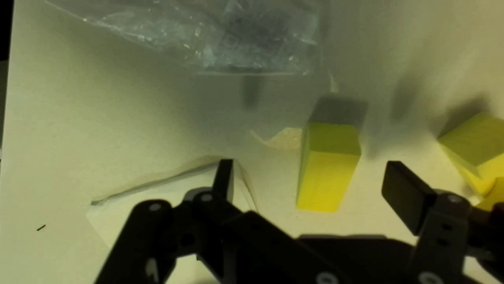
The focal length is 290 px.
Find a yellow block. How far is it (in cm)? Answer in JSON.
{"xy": [331, 147], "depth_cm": 16.7}
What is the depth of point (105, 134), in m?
0.19
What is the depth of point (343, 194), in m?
0.18
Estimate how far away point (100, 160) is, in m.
0.20
